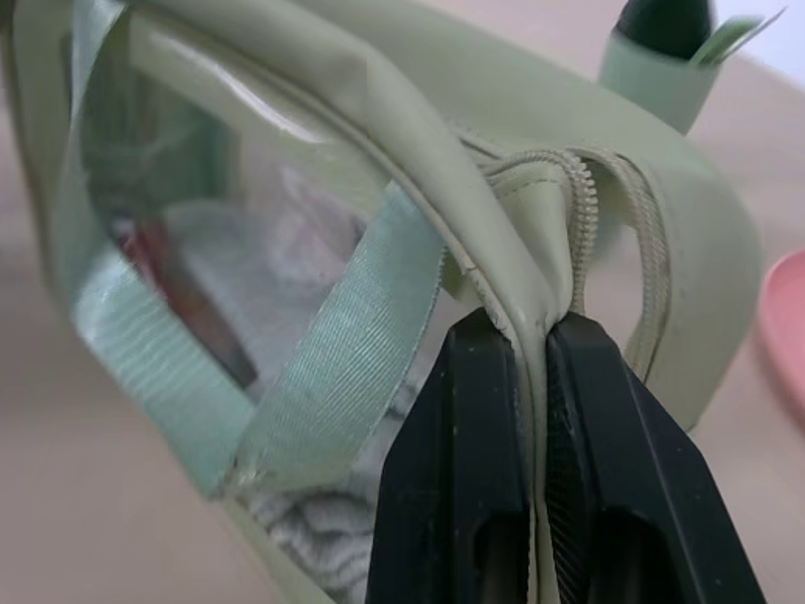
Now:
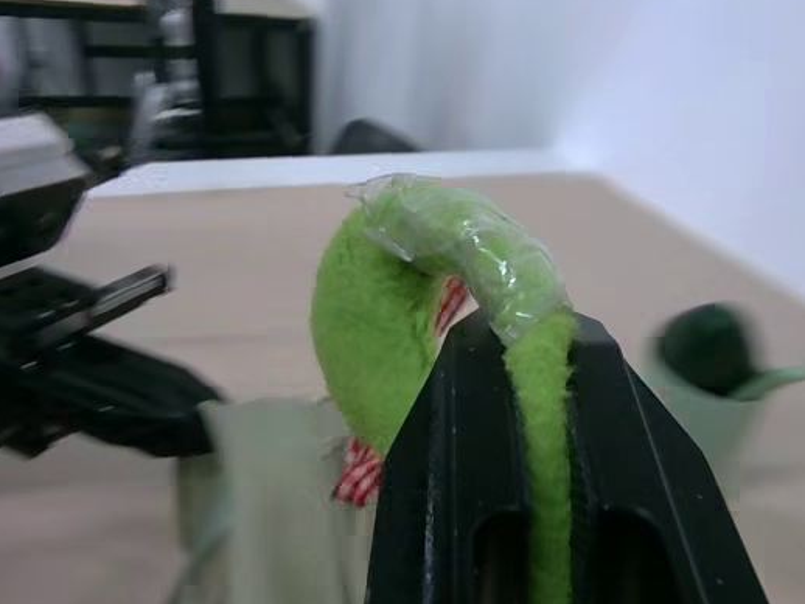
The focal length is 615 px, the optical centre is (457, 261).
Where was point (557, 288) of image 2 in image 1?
moved
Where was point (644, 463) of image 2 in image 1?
on the gripper
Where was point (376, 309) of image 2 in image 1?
out of view
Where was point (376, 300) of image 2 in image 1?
out of view
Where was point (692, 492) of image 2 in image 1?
on the gripper
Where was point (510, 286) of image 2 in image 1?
moved
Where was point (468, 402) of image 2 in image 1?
on the gripper
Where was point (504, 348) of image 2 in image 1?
on the gripper
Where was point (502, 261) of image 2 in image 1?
moved
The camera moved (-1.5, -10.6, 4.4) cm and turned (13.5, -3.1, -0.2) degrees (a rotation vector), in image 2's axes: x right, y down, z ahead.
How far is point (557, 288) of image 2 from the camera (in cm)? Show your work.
Same point in image 1: it moved, so can't triangulate
Depth by eye ≈ 7.9 cm
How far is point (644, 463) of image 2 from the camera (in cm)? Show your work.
Same point in image 1: it moves with the camera, so can't triangulate
Depth by eye ≈ 6.1 cm
